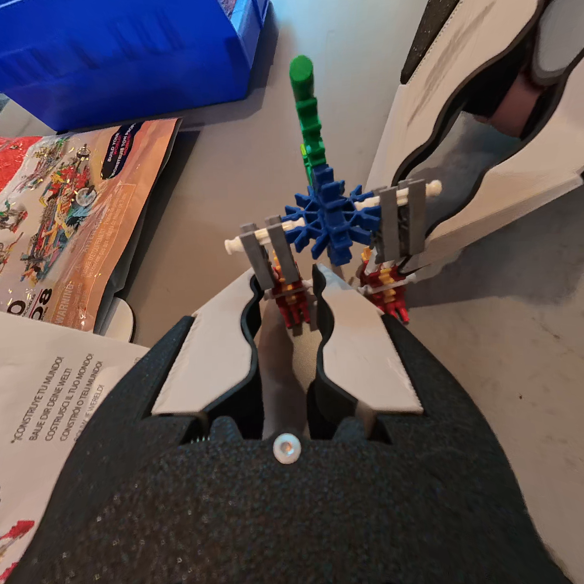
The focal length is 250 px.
Prompt: How far is the white rod located at (430, 187) located from the printed bag located at (79, 205)? Reply in plain English.
Response: They're about 0.300 m apart.

Prompt: Work out which of the grey clip located at (390, 222) and the blue box located at (126, 63) is closer to the camera. Reply in plain English.
Response: Looks like the grey clip.

Prompt: What is the distance between the surface at (176, 481) and the model located at (330, 215), measured point to point? Reply in plain English.
Response: 0.081 m or so.

Prompt: Out of the printed bag located at (79, 205) and the surface at (176, 481), which is closer in? Reply in plain English.
Response: The surface at (176, 481) is the nearer one.

Prompt: Estimate the camera's range to the surface at (442, 162). Reply in plain English.
Response: Estimated at 0.177 m.

Prompt: Work out how far the leaflet located at (47, 394) is from the surface at (174, 57). Reply in plain English.
Response: Somewhere around 0.283 m.

Prompt: What distance is the model located at (330, 215) from the camera at? Reply in plain English.
Response: Approximately 0.085 m.

